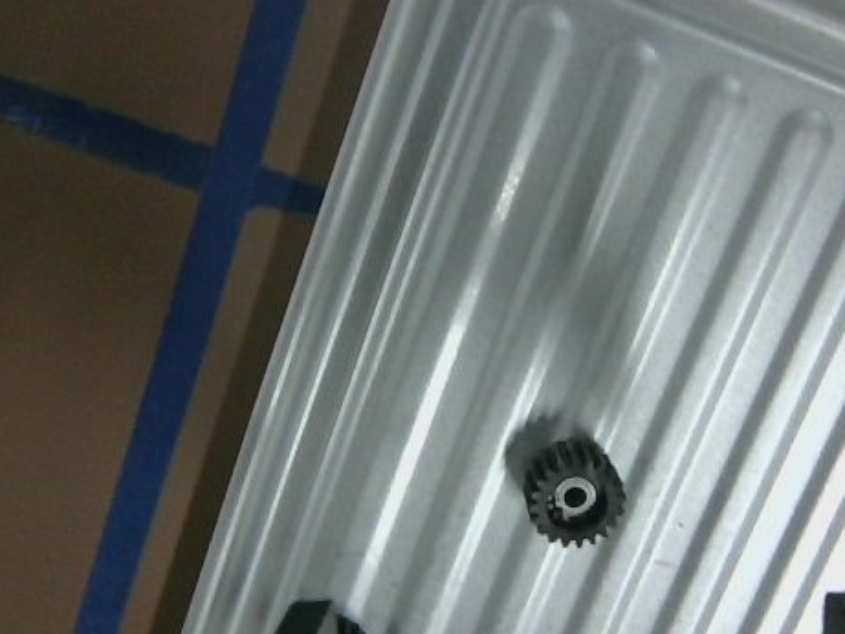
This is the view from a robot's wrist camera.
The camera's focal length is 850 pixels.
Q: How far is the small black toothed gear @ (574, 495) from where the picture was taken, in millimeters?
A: Depth: 188mm.
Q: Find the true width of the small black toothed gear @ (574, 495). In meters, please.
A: Something like 0.020m.
